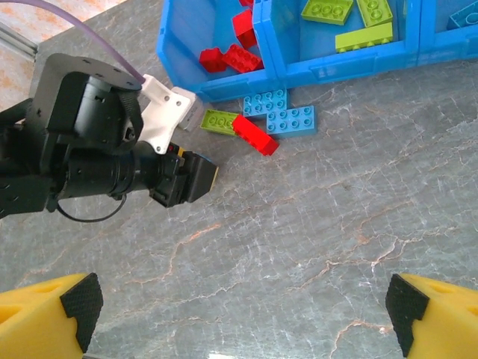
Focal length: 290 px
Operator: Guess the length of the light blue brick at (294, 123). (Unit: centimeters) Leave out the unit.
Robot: 6.4
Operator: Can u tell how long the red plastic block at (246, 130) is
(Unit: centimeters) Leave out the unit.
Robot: 6.9
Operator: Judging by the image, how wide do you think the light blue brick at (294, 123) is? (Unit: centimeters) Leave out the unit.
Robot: 3.6
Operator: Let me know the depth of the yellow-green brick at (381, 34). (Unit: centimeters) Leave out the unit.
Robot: 33.9
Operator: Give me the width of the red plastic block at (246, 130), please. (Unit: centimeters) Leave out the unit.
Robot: 2.3
